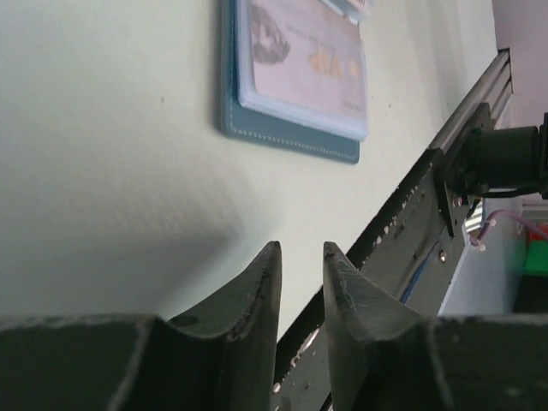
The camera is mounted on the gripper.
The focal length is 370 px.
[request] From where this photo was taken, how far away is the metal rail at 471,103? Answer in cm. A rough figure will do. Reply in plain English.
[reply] Somewhere near 41 cm.
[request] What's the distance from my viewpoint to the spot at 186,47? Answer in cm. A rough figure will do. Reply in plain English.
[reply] Roughly 14 cm.
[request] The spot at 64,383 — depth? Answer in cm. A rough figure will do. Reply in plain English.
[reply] I'd say 3 cm.
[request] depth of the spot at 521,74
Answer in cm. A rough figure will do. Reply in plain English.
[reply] Estimated at 57 cm.
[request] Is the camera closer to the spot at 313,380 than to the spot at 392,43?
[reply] Yes
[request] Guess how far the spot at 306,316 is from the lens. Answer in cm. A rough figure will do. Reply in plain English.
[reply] I'd estimate 19 cm.
